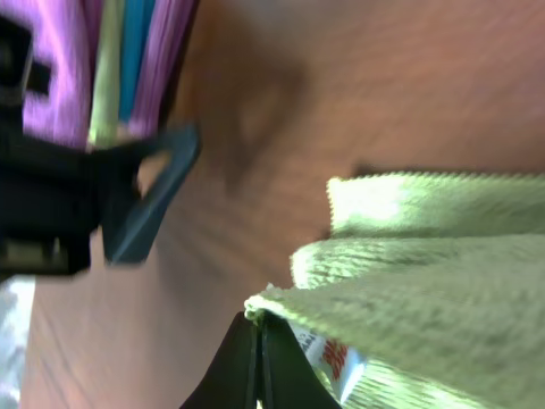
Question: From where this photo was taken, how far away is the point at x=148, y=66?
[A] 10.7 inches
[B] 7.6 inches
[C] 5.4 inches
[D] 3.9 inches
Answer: [A] 10.7 inches

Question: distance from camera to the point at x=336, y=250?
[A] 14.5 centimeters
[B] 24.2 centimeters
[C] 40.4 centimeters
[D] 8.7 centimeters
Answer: [A] 14.5 centimeters

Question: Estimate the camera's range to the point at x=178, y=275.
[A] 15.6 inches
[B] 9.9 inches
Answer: [B] 9.9 inches

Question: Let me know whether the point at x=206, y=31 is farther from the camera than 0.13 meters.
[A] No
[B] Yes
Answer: [B] Yes

